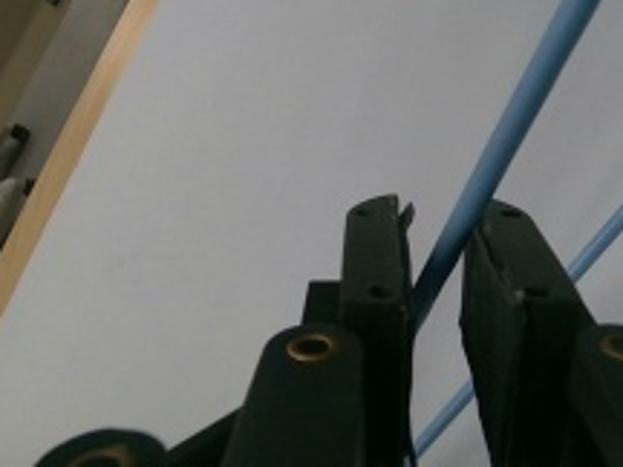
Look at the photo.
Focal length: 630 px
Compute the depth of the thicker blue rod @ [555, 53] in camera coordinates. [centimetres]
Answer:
Approximately 7.8 centimetres.
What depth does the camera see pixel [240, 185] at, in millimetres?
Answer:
Depth: 295 millimetres.
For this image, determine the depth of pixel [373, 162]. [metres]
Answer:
Estimated at 0.247 metres.
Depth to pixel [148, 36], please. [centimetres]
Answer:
41.7 centimetres or so.
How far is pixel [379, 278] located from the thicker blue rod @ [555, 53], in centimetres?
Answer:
That's roughly 3.8 centimetres.
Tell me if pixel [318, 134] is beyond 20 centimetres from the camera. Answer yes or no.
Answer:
yes
